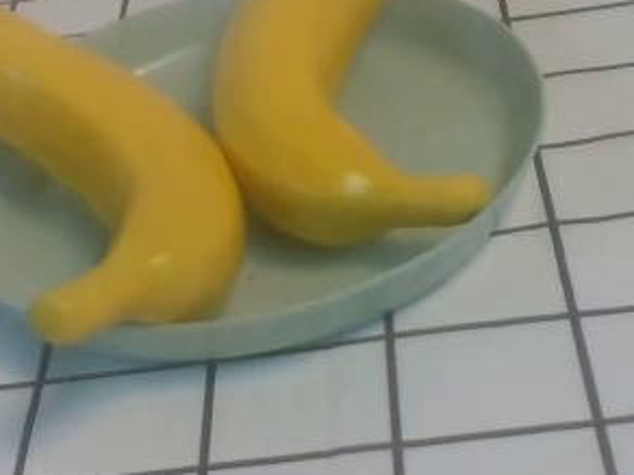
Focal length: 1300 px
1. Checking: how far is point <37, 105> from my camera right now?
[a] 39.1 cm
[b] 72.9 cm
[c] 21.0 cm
a
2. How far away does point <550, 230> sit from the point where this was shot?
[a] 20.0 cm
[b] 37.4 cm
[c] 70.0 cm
b
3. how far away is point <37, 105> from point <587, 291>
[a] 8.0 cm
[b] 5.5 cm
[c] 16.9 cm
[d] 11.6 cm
c
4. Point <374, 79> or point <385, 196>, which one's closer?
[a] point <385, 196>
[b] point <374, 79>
a
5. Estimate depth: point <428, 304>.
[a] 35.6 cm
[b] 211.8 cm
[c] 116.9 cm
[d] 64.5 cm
a
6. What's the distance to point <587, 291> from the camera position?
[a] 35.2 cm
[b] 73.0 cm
a
